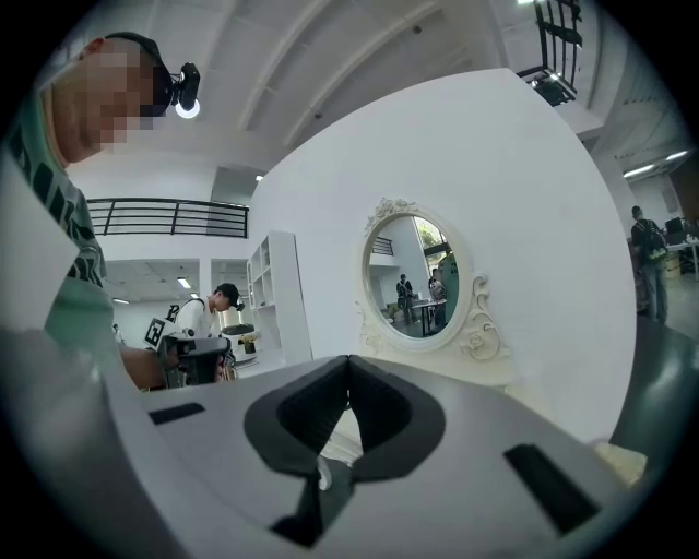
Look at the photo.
Input: Could you check which is nearer to the camera, the point at (336, 146) or the point at (381, 325)?
a. the point at (336, 146)
b. the point at (381, 325)
Output: b.
Input: Could you check which is nearer to the camera, the point at (263, 195) or the point at (409, 169)?
a. the point at (263, 195)
b. the point at (409, 169)
Output: b.
Input: Could you check which is nearer to the camera, the point at (306, 227) or the point at (240, 259)?
a. the point at (306, 227)
b. the point at (240, 259)
Output: a.
